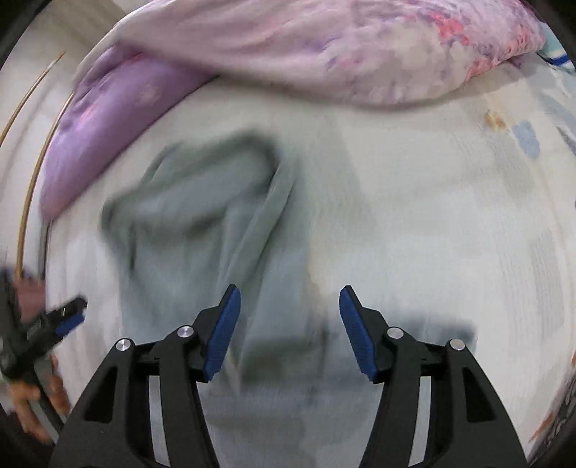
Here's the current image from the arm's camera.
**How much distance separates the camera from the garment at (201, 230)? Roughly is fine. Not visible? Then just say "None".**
~24 cm.

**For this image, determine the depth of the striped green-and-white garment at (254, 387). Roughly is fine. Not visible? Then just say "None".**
None

